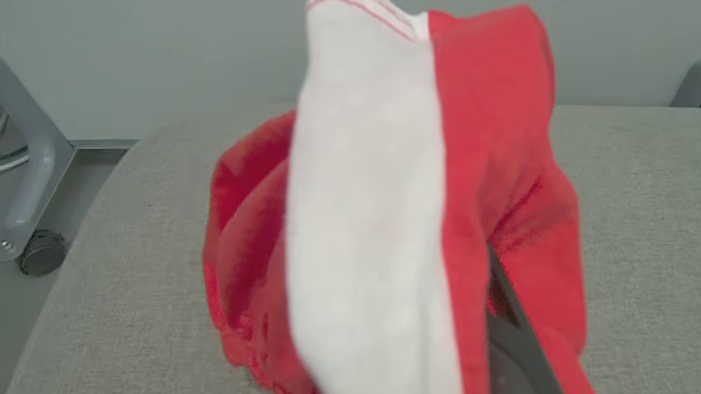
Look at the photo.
Is point x=9, y=22 nearer to the camera than point x=586, y=151, or the other way round? point x=586, y=151
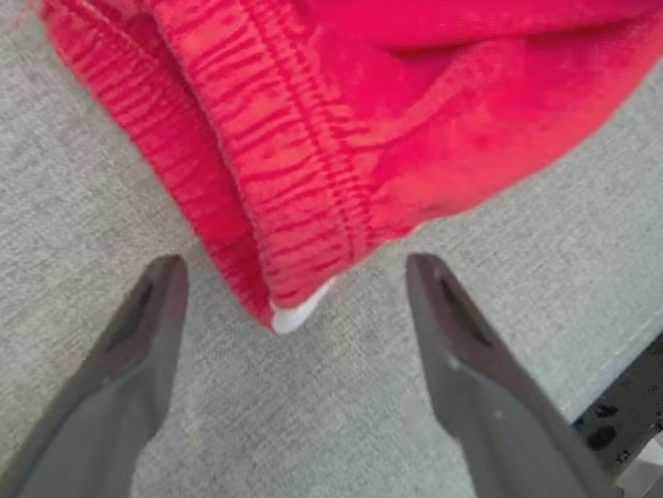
Is point x=126, y=401 nearer to the camera than point x=26, y=145, or the other way round? point x=126, y=401
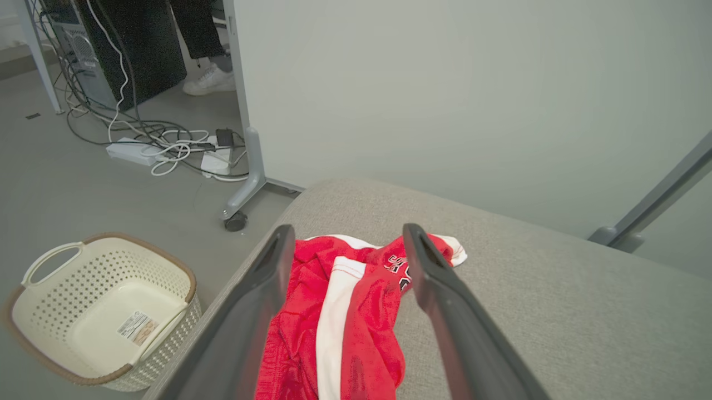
Is point x=530, y=123 nearer to the camera than point x=229, y=228, or the other way round? point x=530, y=123
